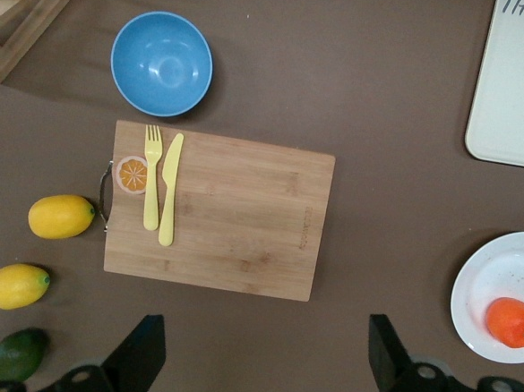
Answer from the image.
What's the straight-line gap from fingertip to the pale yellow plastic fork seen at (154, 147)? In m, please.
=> 0.413 meters.
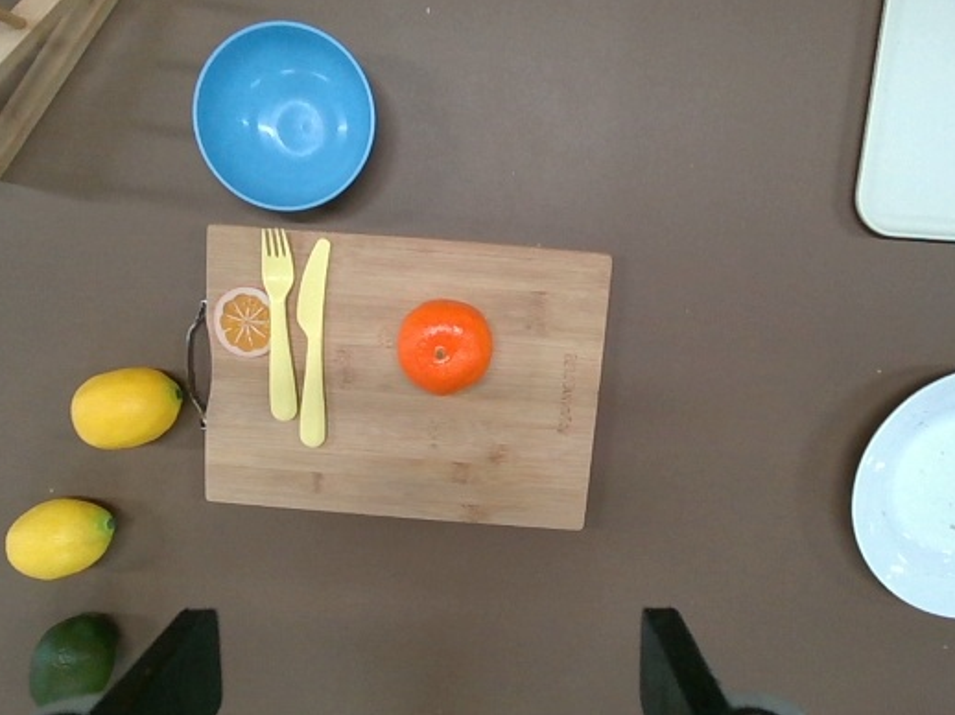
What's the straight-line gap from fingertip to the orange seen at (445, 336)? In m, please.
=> 0.379 meters.
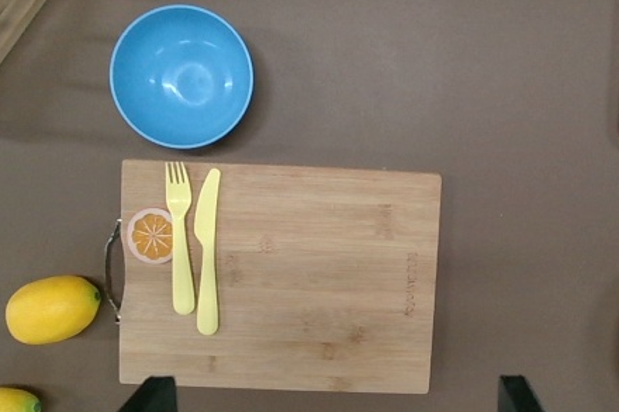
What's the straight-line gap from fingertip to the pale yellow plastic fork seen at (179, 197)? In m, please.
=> 0.435 meters.
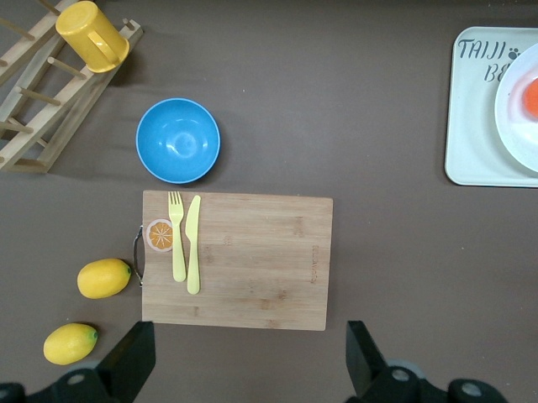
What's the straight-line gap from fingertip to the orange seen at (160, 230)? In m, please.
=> 0.440 meters.
